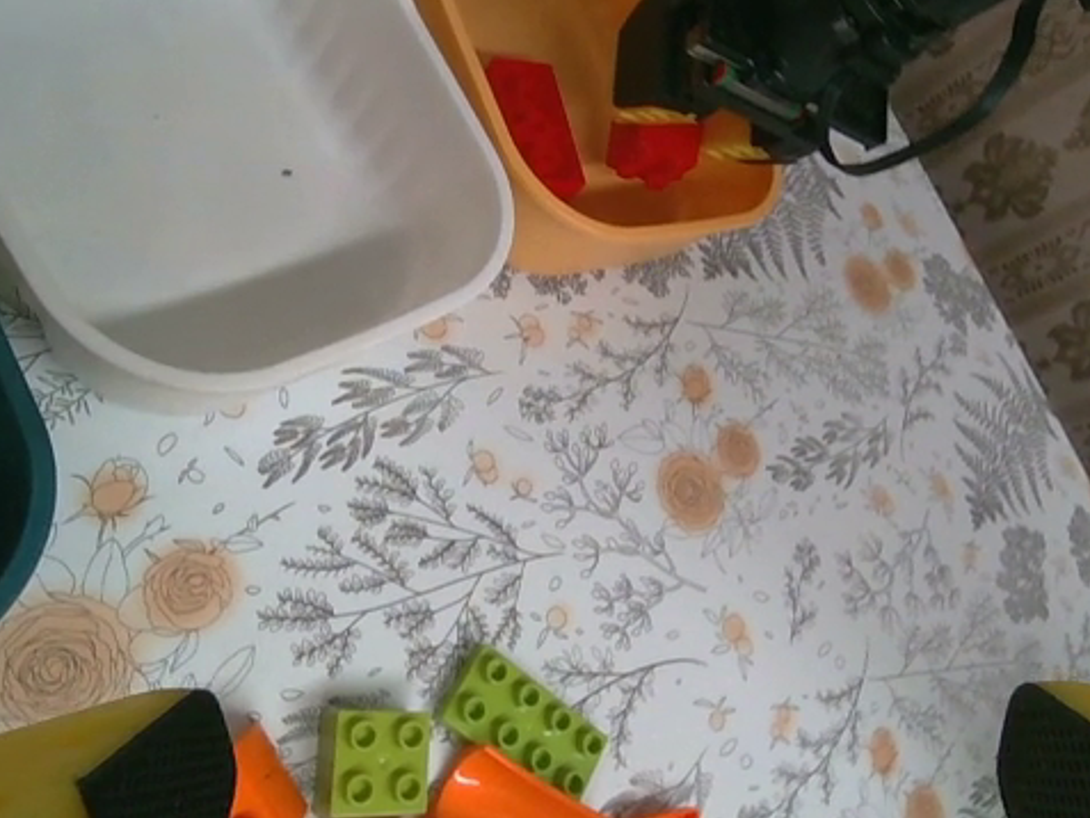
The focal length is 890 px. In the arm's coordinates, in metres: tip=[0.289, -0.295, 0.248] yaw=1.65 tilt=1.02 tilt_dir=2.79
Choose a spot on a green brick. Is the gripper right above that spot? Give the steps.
Green brick: pixel (522, 718)
Going straight down, the gripper lands at: (189, 787)
Error right in the image ≈ 0.109 m
Error up in the image ≈ 0.024 m
Image right, in the arm's axes = (cos(yaw), sin(yaw)) = (cos(1.65), sin(1.65)) = (-0.079, 0.997)
Image up, in the arm's axes = (-sin(yaw), cos(yaw)) = (-0.997, -0.079)
Move = error right × image right + error up × image up = 0.109 × (-0.079, 0.997) + 0.024 × (-0.997, -0.079) = (-0.033, 0.107) m
Target = tip + move = (0.289, -0.295) + (-0.033, 0.107) = (0.256, -0.188) m
Distance to move = √((-0.033)² + 0.107²) = 0.112 m
Lined up (within 0.02 m)? 0.112 ≥ 0.02, so no
